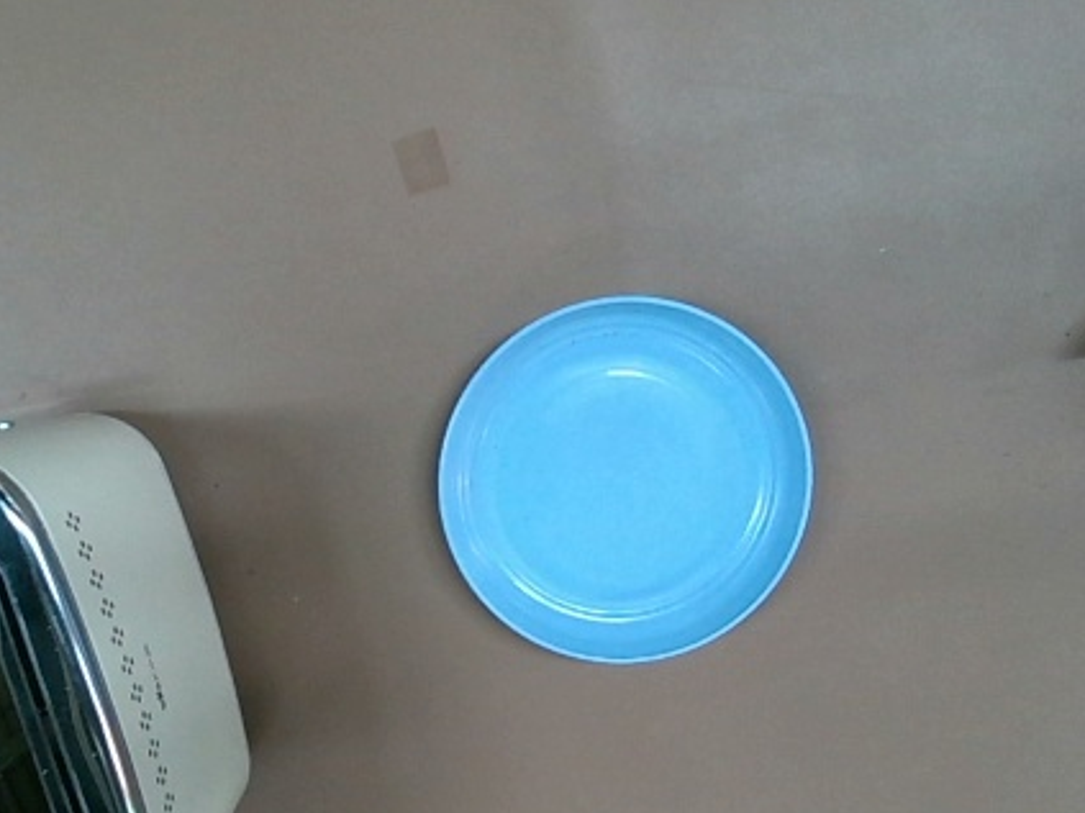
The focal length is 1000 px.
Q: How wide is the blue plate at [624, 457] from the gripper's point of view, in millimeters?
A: Around 201mm, I'd say.
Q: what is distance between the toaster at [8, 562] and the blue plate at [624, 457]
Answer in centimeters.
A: It comes to 31.7cm.
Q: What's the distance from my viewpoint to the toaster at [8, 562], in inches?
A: 15.3in from the camera.
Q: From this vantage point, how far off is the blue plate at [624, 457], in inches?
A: That's 21.5in.
